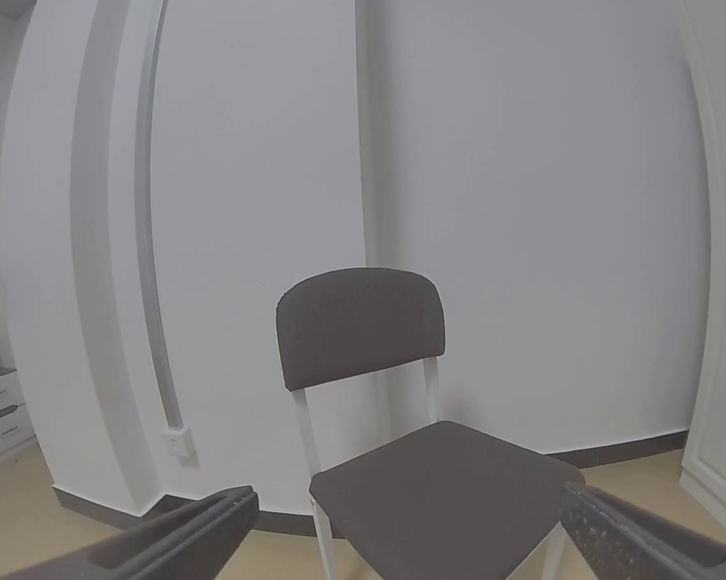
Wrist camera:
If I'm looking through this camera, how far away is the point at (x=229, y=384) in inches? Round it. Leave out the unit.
35

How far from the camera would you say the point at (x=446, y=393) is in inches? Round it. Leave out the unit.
42

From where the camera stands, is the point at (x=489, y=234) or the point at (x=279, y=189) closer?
point at (x=279, y=189)

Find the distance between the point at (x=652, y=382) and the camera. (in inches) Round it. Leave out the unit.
37

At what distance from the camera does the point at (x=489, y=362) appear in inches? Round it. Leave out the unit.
41

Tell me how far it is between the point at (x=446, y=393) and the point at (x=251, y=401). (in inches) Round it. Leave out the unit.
25

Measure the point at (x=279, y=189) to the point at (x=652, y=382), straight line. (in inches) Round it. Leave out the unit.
56

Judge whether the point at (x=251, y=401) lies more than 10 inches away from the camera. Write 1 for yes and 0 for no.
1

